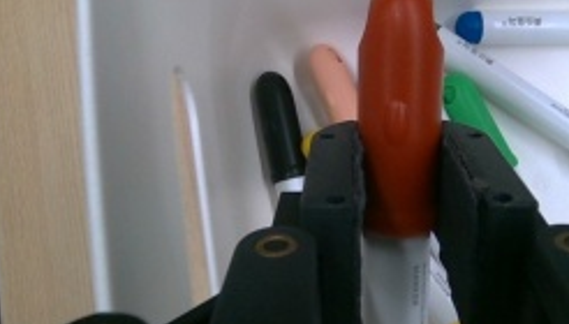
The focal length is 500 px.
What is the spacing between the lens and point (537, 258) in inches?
2.60

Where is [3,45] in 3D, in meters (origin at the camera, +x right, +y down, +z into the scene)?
(-0.123, -0.052, 0.238)

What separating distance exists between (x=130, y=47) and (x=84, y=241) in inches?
5.96

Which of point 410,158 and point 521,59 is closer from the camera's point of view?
point 410,158

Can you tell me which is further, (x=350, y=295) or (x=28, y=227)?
(x=28, y=227)

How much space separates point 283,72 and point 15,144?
119 mm

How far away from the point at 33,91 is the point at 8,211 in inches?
2.05

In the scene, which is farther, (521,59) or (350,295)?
(521,59)

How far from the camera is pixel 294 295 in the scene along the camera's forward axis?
61 millimetres

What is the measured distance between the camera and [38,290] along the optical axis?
223 mm

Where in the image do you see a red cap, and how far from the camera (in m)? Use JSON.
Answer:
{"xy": [398, 98], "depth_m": 0.090}

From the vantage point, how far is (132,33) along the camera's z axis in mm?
97

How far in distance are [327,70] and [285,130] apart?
1.22 inches

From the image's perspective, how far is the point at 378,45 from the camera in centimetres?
9.0

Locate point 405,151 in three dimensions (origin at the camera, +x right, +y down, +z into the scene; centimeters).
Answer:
(2.2, -0.2, 9.0)

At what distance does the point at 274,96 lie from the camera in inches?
8.10

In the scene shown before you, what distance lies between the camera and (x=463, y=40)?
0.209 metres

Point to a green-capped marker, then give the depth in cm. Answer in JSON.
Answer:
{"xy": [560, 128], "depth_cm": 20.2}

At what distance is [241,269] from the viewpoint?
0.067m
